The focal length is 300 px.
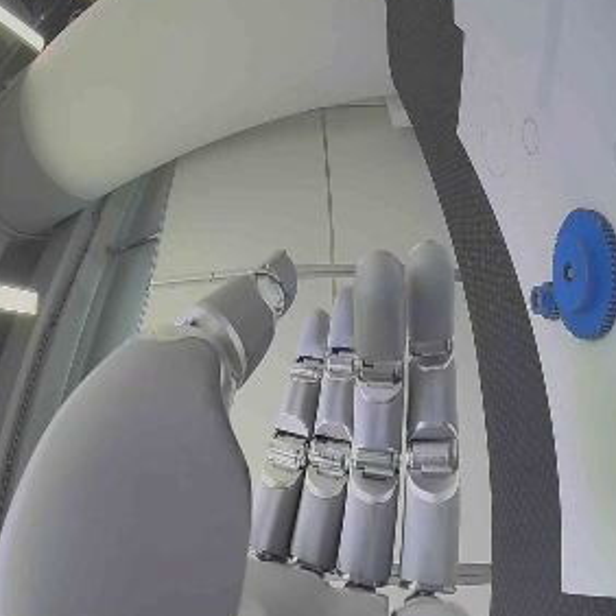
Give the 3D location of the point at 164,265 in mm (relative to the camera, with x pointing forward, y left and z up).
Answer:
(1433, 727, 200)

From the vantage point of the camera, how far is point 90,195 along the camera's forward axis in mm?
1473

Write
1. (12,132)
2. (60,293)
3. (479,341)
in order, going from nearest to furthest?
(479,341) < (12,132) < (60,293)

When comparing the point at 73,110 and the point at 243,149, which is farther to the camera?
the point at 243,149

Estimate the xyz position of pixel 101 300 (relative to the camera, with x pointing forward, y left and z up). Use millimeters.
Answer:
(1830, 1478, 106)

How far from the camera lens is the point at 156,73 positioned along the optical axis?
1080 mm

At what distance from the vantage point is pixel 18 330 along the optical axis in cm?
120.6

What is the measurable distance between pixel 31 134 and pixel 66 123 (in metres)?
0.249

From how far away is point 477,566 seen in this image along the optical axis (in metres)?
0.780

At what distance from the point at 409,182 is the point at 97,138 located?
5.090 feet

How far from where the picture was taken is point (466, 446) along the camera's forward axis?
0.952 meters

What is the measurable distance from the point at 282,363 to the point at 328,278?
0.355 meters

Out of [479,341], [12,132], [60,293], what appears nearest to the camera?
[479,341]

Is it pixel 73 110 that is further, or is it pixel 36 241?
pixel 36 241

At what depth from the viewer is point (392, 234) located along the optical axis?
51.94 inches

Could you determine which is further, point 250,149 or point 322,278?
point 250,149

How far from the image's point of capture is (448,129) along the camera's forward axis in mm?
364

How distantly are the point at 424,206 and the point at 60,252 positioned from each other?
7.341ft

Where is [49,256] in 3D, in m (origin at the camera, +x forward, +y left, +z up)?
(1.615, 1.806, 0.404)

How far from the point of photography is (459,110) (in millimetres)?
317

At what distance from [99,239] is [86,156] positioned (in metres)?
0.787

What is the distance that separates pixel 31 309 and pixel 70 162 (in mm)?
707

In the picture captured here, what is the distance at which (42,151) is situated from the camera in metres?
1.167
